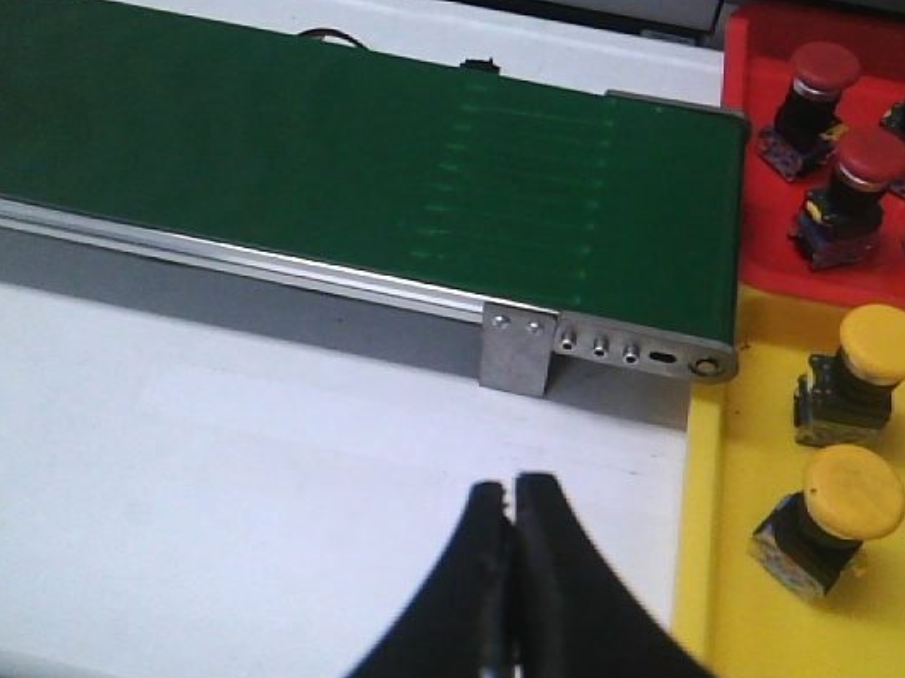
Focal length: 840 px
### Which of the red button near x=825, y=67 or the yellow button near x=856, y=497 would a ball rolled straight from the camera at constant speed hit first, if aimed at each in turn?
the yellow button

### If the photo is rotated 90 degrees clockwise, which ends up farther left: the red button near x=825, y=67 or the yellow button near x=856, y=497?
the yellow button

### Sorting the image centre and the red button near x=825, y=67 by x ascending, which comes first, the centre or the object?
the centre

